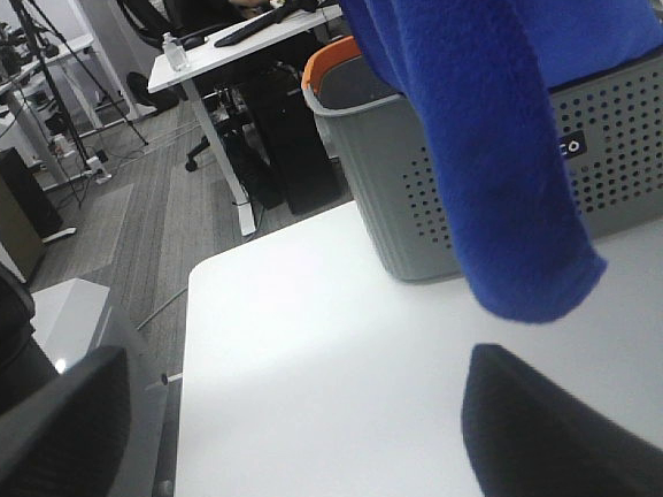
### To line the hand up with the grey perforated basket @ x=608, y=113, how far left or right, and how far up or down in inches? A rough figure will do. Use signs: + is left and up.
-10, +0

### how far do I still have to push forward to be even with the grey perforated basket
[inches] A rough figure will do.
13

